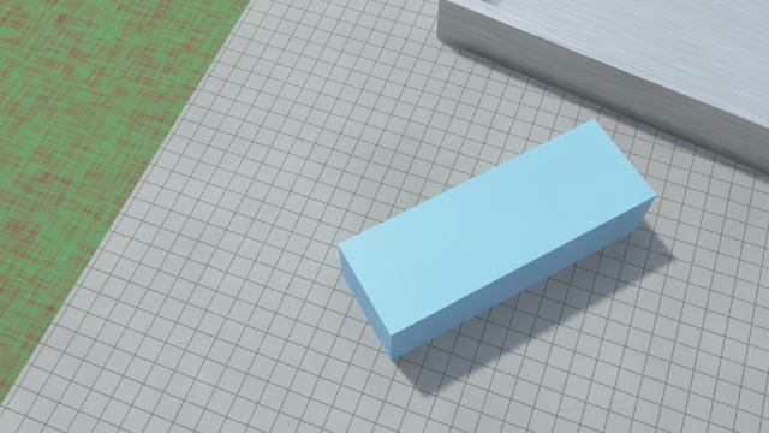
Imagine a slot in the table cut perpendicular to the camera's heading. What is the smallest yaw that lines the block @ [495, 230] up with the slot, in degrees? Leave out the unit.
29

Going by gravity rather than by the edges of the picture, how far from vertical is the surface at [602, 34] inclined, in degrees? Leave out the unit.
90

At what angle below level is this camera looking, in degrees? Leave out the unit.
62

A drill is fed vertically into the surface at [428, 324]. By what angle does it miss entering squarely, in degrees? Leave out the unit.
90

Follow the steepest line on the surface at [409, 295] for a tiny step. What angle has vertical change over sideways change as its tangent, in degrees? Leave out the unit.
0

